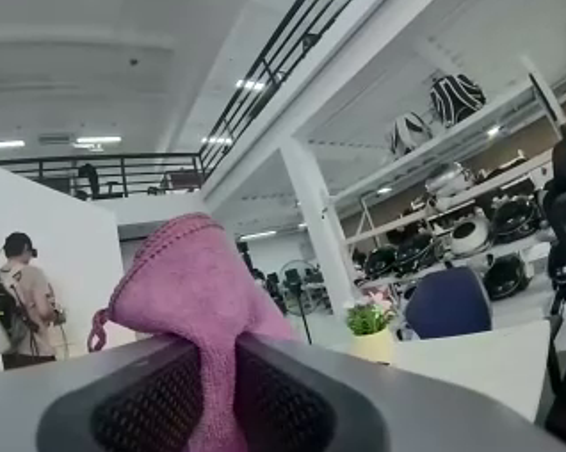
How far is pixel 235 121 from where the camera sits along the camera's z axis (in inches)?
164.98

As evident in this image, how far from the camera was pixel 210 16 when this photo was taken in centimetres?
395.0

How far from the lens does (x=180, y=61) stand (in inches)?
202.14

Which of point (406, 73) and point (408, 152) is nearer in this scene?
point (408, 152)

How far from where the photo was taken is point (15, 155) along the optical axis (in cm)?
537.5

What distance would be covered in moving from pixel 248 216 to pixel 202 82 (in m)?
3.187

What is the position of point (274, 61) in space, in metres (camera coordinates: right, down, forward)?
(-0.032, -2.157, 3.194)

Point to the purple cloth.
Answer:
(184,285)

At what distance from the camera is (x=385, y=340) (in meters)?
0.755

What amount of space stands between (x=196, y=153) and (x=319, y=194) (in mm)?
3383

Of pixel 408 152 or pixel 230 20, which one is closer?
pixel 408 152

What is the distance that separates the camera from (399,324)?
2262 millimetres

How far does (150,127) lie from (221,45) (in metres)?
4.330

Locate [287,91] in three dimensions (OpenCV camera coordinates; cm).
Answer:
(8.5, -136.8, 258.6)

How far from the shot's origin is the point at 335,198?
262.1 cm

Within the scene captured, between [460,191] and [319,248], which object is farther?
[319,248]

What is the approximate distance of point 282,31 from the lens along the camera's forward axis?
2.794 m

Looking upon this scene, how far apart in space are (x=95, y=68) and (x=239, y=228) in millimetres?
5206
